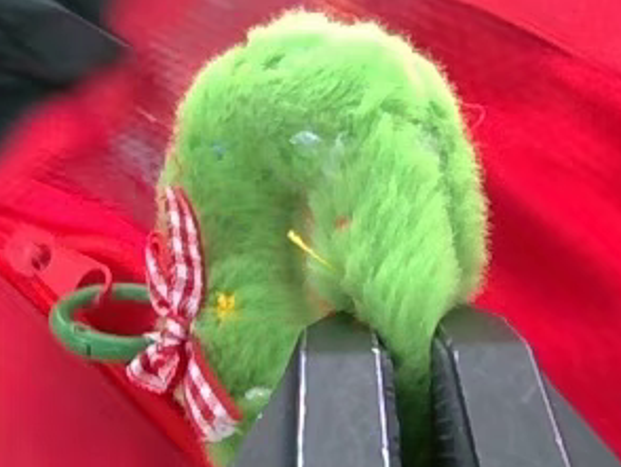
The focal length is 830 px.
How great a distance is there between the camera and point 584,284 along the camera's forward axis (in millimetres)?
141

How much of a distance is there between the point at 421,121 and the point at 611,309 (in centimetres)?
6.3

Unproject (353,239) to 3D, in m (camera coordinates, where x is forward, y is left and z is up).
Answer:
(0.090, -0.005, -0.001)

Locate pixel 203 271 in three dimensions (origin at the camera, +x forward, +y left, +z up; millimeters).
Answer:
(115, 15, -5)

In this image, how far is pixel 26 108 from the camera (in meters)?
0.207

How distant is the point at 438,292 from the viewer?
0.085 metres

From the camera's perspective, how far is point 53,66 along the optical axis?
0.679ft

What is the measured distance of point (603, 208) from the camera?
0.488ft

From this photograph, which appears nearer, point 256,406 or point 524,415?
point 524,415

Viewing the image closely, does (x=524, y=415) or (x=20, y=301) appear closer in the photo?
(x=524, y=415)

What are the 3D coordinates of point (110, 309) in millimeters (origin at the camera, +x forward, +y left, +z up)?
(165, 40, -15)

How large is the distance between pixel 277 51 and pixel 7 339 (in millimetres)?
97

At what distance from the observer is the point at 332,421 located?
0.225 feet

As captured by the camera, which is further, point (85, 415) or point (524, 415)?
point (85, 415)

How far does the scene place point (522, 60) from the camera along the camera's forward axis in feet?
0.558

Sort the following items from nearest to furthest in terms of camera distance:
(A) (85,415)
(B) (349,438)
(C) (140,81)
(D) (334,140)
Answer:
(B) (349,438)
(D) (334,140)
(A) (85,415)
(C) (140,81)

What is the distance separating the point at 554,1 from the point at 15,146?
0.126m

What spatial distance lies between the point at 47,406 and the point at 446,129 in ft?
0.338

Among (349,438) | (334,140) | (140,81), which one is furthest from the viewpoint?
(140,81)

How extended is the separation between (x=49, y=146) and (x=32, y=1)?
0.035 m

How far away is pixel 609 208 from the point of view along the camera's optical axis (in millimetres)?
148

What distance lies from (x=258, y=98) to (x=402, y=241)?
28 millimetres

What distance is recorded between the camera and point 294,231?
10.1cm
